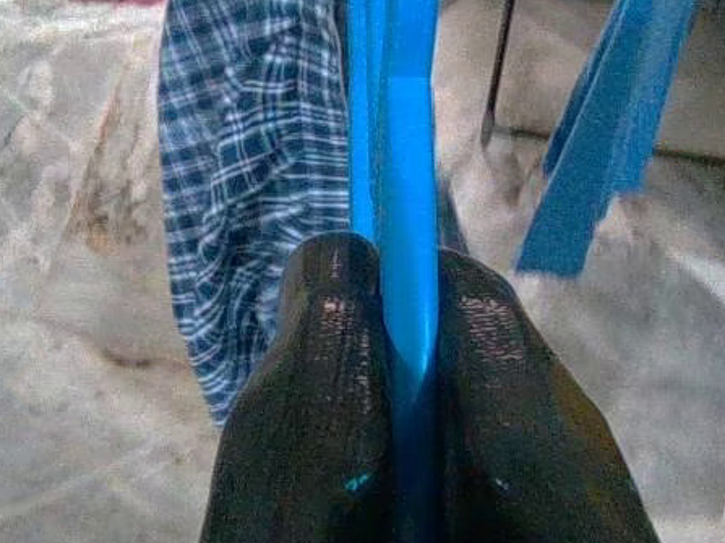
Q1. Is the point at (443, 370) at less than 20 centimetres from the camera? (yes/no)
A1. Yes

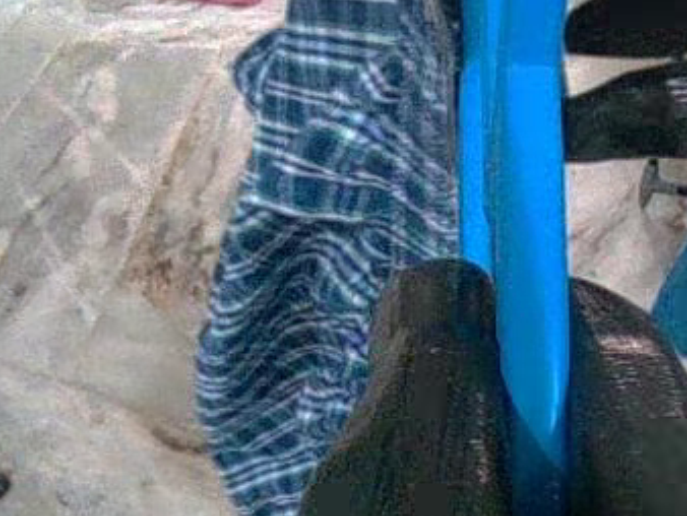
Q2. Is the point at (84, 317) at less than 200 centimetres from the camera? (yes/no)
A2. Yes

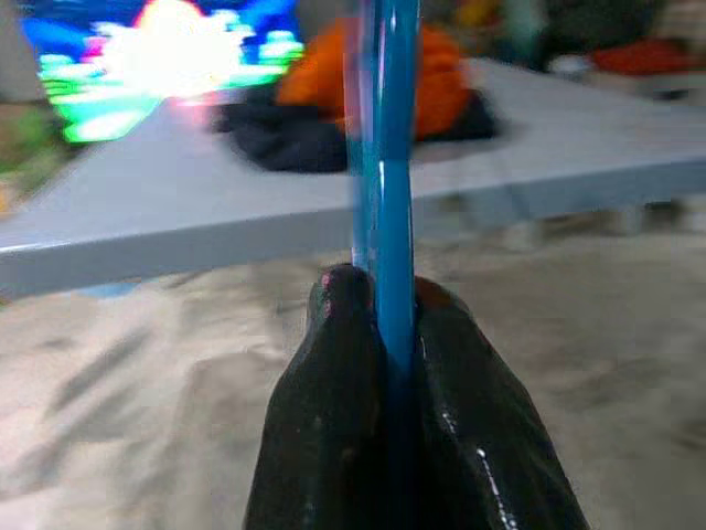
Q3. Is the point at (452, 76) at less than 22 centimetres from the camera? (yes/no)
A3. No

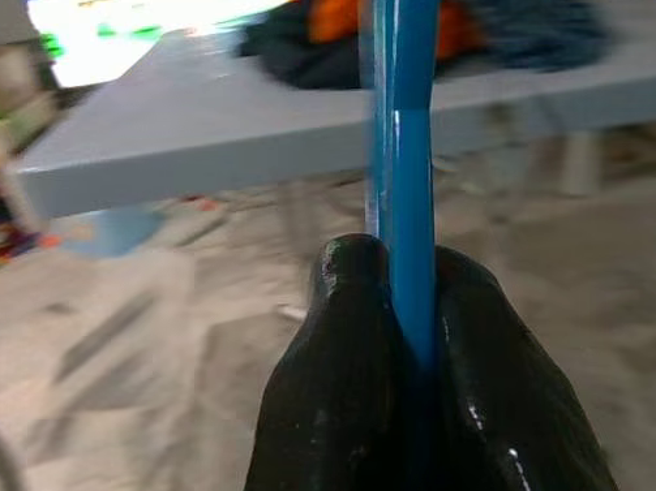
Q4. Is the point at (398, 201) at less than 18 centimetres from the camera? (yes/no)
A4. Yes

